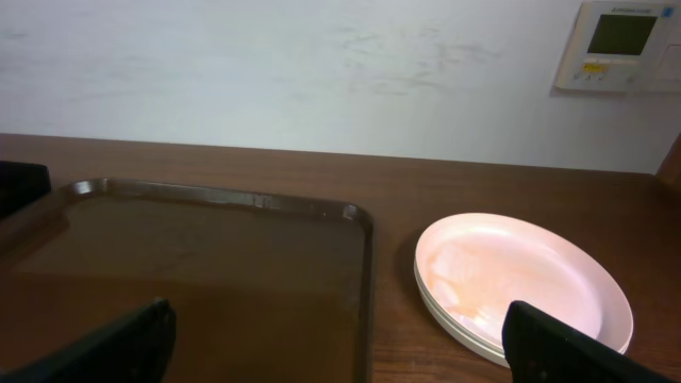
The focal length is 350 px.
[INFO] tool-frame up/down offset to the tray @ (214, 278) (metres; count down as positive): 0.147
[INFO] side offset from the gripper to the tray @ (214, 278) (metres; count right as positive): -0.122
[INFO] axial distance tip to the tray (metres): 0.198
